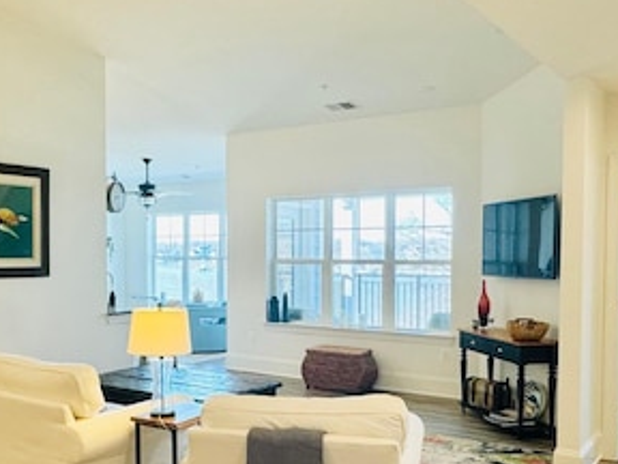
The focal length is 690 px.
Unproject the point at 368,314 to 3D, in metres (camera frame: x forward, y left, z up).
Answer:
(7.82, -0.63, -0.94)

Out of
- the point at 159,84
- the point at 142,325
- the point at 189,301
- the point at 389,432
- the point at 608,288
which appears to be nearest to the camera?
the point at 389,432

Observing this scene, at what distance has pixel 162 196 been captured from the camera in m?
12.7

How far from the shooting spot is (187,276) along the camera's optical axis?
12.6 metres

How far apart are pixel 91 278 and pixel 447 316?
3612 millimetres

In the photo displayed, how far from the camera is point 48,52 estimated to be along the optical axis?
5.83m

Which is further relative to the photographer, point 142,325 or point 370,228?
point 370,228

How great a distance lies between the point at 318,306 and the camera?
815cm

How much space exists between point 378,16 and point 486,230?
7.78 feet

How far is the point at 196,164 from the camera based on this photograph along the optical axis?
35.9 feet

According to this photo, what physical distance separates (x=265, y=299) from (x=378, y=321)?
1478 millimetres

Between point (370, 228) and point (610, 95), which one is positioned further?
point (370, 228)

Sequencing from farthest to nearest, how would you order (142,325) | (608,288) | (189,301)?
(189,301) → (608,288) → (142,325)

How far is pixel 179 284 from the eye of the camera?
1266cm

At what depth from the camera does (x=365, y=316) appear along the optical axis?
7832 millimetres

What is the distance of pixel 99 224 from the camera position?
6.24m

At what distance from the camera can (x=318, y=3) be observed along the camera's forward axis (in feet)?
17.7

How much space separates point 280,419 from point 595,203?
9.79 ft

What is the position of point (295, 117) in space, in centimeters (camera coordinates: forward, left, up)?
(785, 19, 126)

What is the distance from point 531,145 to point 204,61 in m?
3.00

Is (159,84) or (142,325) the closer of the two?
(142,325)

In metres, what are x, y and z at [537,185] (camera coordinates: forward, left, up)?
(6.13, -1.89, 0.37)

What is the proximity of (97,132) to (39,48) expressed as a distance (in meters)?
0.87
